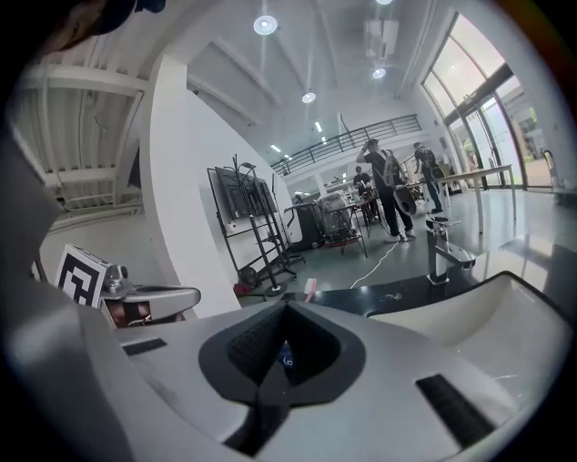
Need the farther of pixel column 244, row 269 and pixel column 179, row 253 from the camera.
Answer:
pixel column 244, row 269
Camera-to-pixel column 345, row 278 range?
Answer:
approximately 1.30 m
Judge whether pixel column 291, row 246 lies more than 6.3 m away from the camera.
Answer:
no
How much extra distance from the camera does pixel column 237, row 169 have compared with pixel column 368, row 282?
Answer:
approximately 0.27 m
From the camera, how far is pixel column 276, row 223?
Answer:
approximately 1.95 m
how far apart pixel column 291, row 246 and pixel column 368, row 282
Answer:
approximately 1.81 m
